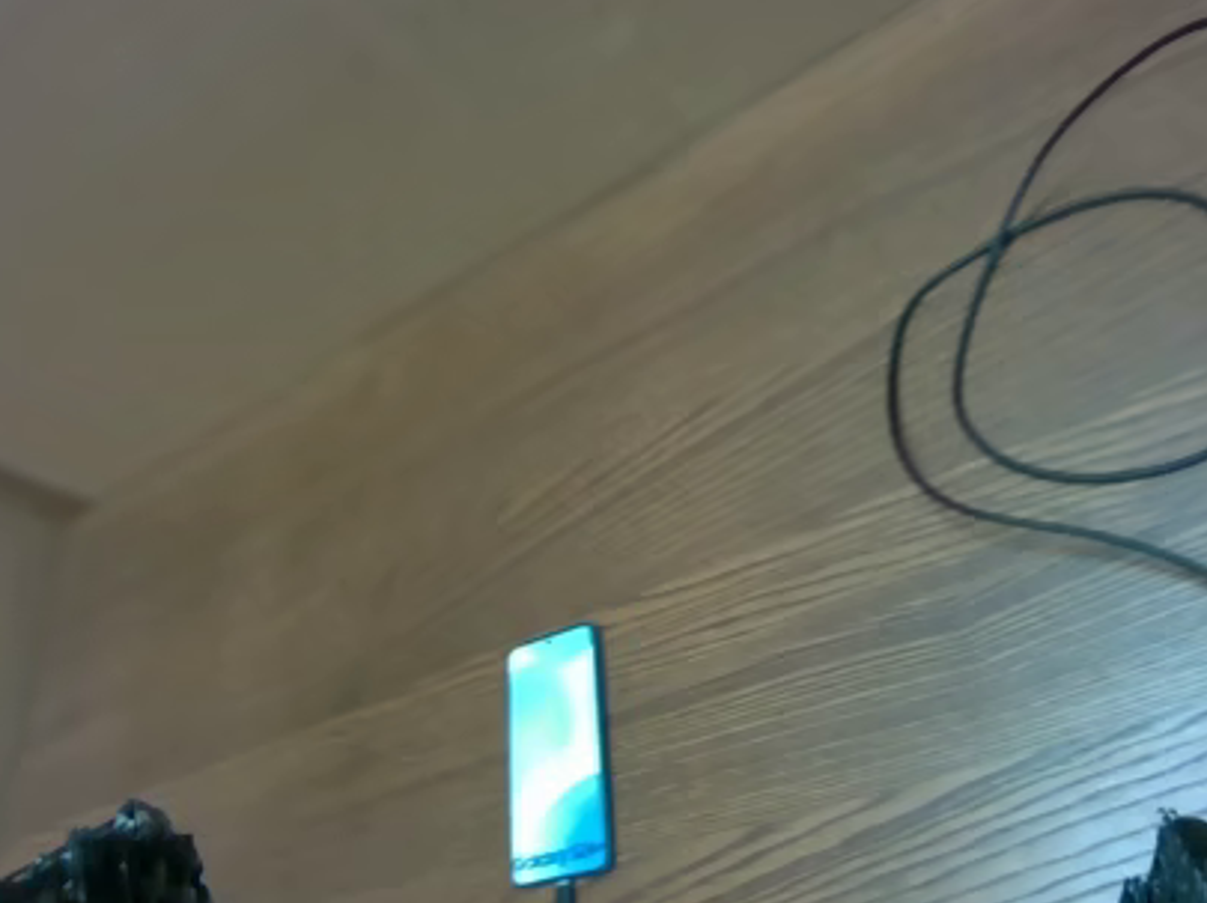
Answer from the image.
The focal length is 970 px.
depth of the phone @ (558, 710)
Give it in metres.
0.634 metres.
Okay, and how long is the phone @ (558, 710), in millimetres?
157 millimetres.
